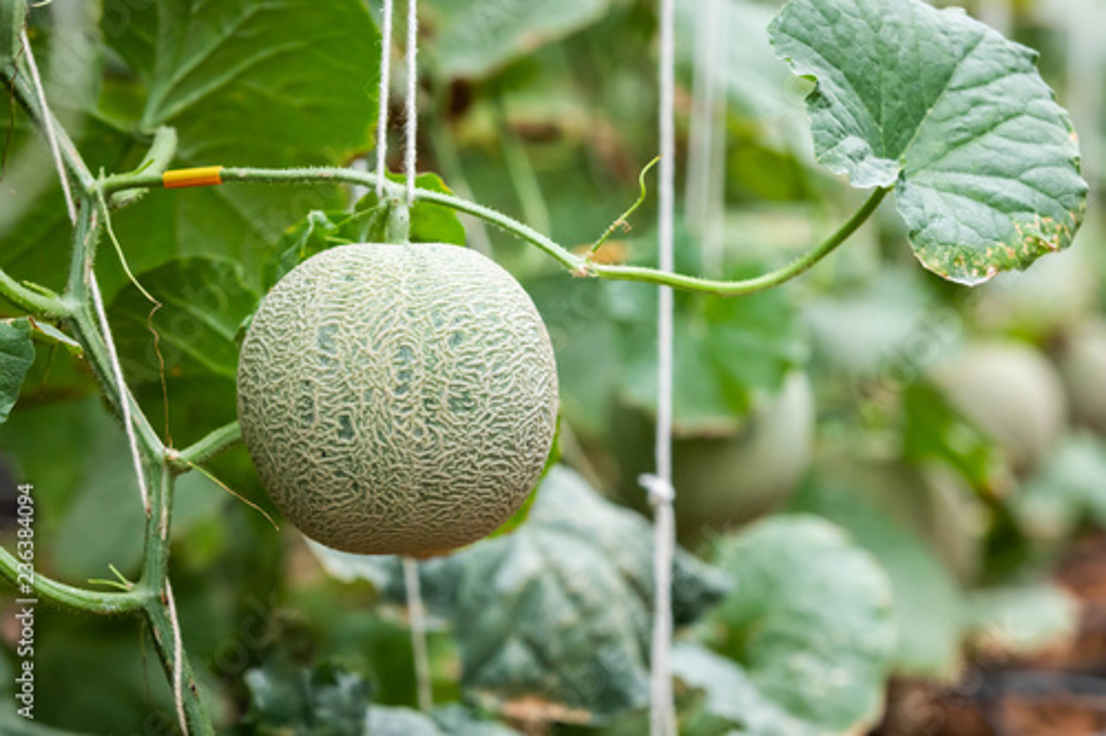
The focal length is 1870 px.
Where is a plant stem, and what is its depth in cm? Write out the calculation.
Position in the image: (536, 235)
Opposite edges: (105, 182), (835, 248)
Size in pixels = √((835 - 105)² + (248 - 182)²) = 733 px
Physical size ≈ 31.1 cm
Distance from the camera = focal length × physical size / size in pixels = 1870 × 31.1 / 733 = 79.3 cm
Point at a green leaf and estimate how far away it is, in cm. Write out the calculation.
Position in the image: (562, 604)
Opposite edges: (456, 633), (713, 571)
Size in pixels = √((713 - 456)² + (633 - 571)²) = 264 px
Physical size ≈ 16.3 cm
Distance from the camera = focal length × physical size / size in pixels = 1870 × 16.3 / 264 = 115.5 cm
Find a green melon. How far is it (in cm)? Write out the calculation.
Position in the image: (397, 396)
Opposite edges: (240, 385), (556, 409)
Size in pixels = √((556 - 240)² + (409 - 385)²) = 317 px
Physical size ≈ 13.2 cm
Distance from the camera = focal length × physical size / size in pixels = 1870 × 13.2 / 317 = 77.9 cm
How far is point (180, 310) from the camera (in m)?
0.973
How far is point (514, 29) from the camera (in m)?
1.519
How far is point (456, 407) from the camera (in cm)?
77.3
